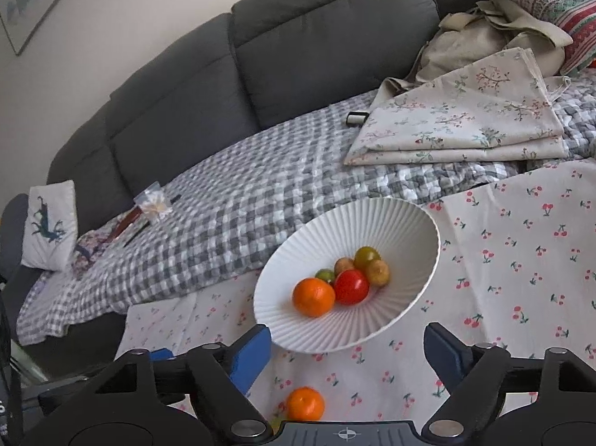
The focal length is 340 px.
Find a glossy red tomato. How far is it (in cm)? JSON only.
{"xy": [351, 286], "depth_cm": 34.3}
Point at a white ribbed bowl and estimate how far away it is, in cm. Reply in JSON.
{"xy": [393, 227], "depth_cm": 38.8}
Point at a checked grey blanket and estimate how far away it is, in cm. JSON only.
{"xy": [245, 198], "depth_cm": 52.8}
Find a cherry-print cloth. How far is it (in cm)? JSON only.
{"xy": [552, 255], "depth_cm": 28.5}
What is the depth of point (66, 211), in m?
0.994
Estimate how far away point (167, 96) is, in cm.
89.1
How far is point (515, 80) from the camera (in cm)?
42.7
